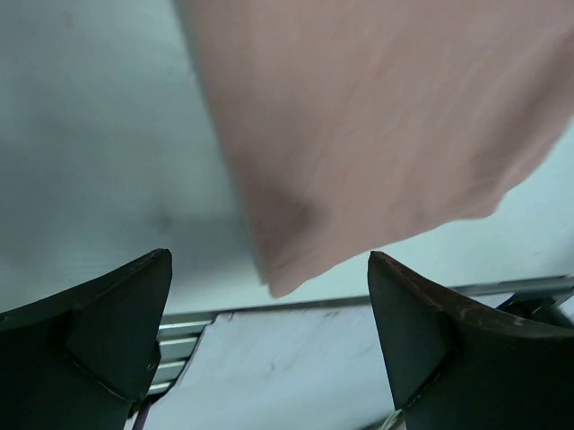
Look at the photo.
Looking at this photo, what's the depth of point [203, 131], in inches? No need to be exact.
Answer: roughly 5 in
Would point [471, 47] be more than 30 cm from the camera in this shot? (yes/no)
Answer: no
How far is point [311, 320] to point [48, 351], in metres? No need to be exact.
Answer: roughly 0.21 m
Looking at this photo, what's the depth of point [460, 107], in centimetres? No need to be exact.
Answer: roughly 16 cm
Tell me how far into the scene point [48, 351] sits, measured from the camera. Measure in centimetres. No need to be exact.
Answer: roughly 7 cm
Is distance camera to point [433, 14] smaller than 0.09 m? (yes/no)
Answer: no
